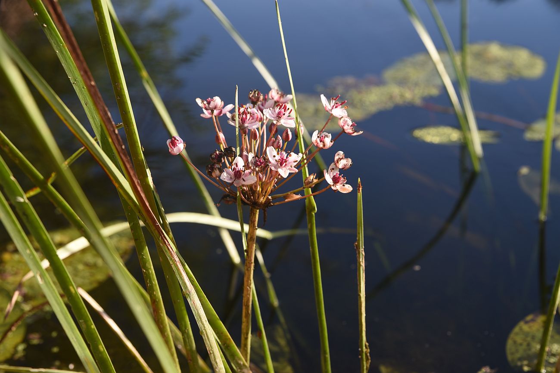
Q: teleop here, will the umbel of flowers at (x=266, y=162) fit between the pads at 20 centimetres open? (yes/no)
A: yes
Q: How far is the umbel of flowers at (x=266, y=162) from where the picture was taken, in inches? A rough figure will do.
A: 14 inches
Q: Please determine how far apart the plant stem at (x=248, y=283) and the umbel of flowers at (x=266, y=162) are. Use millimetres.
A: 72 millimetres
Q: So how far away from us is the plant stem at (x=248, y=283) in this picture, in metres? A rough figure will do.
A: 0.37 metres
